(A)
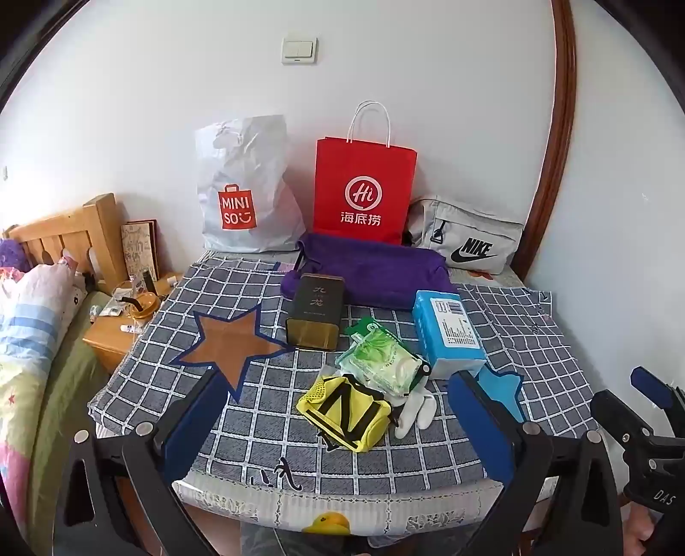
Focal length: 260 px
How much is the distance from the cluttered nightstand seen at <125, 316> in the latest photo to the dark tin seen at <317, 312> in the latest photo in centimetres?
65.0 centimetres
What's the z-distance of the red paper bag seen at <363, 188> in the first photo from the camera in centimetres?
56.2 centimetres
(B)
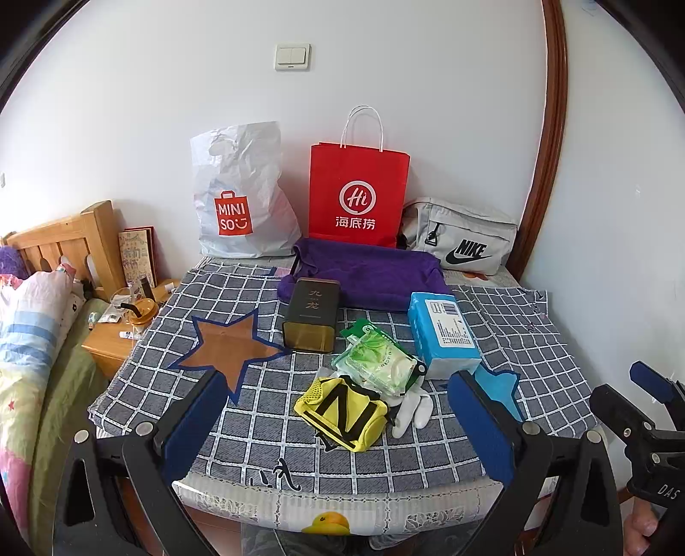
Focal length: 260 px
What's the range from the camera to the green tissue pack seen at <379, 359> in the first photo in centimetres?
30.0 centimetres
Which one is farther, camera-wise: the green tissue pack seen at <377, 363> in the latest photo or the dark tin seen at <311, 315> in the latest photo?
the dark tin
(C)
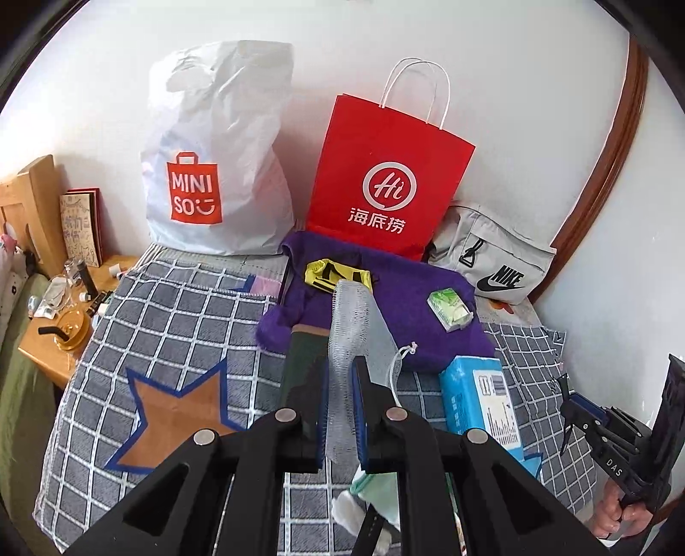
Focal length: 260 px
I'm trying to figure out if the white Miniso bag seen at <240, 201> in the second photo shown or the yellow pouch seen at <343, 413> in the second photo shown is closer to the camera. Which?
the yellow pouch
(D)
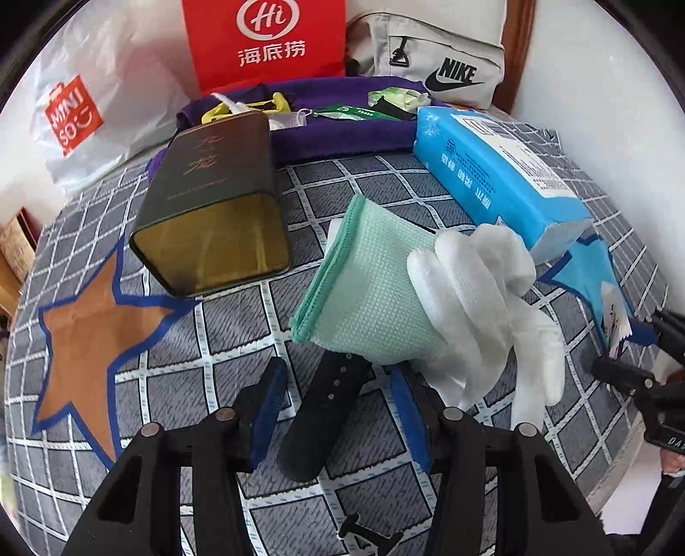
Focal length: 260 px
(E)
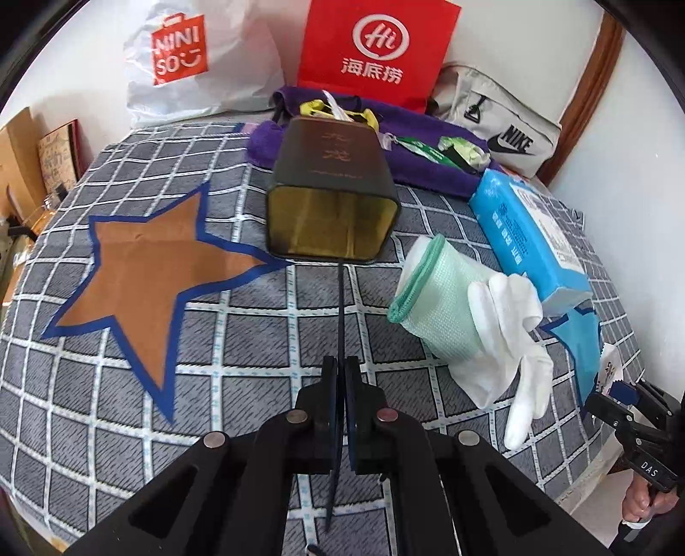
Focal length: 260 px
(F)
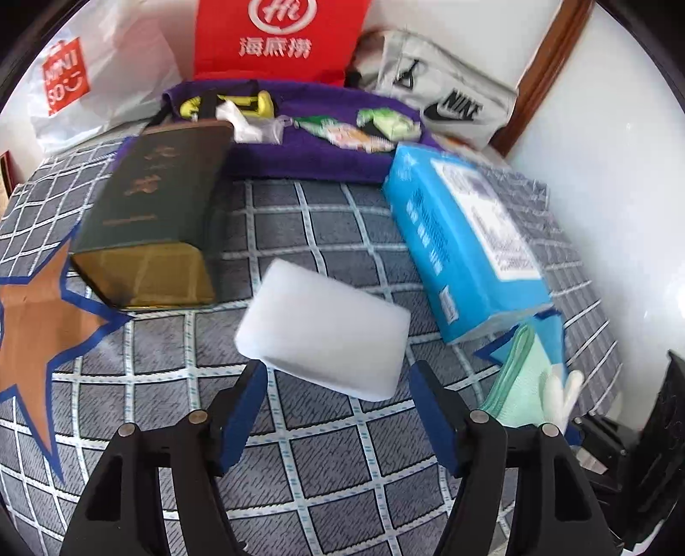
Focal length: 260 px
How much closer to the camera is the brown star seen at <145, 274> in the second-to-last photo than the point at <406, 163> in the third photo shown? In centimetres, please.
20.2 centimetres
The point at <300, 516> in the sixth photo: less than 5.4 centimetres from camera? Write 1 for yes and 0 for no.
0
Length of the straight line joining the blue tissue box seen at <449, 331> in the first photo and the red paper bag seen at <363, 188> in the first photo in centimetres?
37.1 centimetres
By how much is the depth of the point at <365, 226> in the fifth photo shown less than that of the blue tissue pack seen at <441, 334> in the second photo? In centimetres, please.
22.2 centimetres
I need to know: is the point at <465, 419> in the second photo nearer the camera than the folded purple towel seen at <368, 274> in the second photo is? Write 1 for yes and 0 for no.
1
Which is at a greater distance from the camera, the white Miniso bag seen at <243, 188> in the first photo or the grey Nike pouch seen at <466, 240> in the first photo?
the grey Nike pouch
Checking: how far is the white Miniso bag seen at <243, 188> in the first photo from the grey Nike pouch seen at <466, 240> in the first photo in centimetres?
54.3 centimetres
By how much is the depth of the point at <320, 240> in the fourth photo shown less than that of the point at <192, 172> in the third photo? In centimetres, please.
9.5 centimetres
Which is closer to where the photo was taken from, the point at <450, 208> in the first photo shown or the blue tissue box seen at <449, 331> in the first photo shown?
the blue tissue box seen at <449, 331> in the first photo shown
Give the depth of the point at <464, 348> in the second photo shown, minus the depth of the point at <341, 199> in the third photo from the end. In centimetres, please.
17.1 centimetres
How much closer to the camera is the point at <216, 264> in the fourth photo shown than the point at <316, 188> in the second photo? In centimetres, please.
44.2 centimetres
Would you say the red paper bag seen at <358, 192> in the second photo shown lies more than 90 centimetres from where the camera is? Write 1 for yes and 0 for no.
0
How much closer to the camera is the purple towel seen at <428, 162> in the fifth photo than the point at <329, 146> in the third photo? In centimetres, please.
9.5 centimetres
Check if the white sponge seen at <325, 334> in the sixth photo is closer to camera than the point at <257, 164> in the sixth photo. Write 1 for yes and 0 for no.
1
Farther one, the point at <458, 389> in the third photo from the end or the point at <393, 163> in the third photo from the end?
the point at <393, 163> in the third photo from the end
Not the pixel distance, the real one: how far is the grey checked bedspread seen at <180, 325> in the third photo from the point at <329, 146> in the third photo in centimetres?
31.9 centimetres
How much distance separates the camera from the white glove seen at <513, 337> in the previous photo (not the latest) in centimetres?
13.5 centimetres
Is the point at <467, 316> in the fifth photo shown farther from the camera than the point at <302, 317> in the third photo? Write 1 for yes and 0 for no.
0
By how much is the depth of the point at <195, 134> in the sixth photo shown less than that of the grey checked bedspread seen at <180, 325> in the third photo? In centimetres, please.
16.7 centimetres
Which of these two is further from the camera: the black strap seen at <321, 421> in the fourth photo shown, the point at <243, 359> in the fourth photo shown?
the point at <243, 359> in the fourth photo shown
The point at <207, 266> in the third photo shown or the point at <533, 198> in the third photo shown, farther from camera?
the point at <533, 198> in the third photo shown
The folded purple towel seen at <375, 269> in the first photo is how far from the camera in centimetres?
59.5 centimetres
